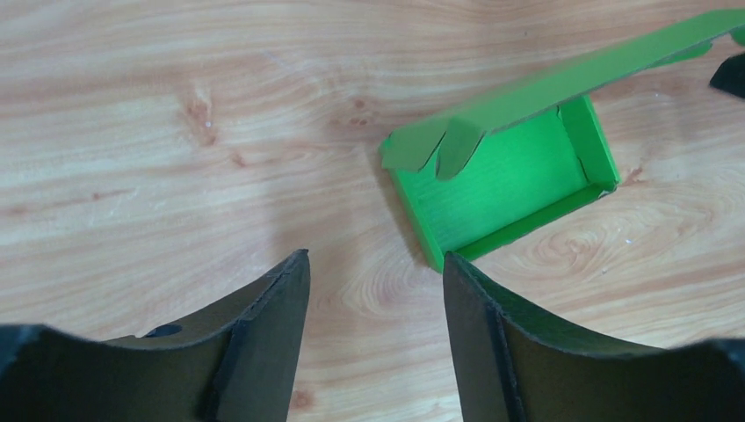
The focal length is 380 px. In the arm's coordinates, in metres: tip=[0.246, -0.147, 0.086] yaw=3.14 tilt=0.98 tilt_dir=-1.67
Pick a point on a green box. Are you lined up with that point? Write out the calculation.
Green box: pixel (443, 188)
Spot straight below the gripper: (356, 254)
Error right in the picture: about 0.053 m
Error up in the picture: about 0.040 m
Picture right, in the arm's axes = (cos(yaw), sin(yaw)) = (cos(3.14), sin(3.14)) = (-1.000, 0.002)
Picture up, in the arm's axes = (-sin(yaw), cos(yaw)) = (-0.002, -1.000)
Move = error right * picture right + error up * picture up = 0.053 * (-1.000, 0.002) + 0.040 * (-0.002, -1.000) = (-0.053, -0.040) m
New position = tip + move = (0.246, -0.147) + (-0.053, -0.040) = (0.193, -0.187) m
Distance to move = sqrt((-0.053)^2 + (-0.040)^2) = 0.066 m
Lined up (within 0.02 m)? 0.066 >= 0.02, so no
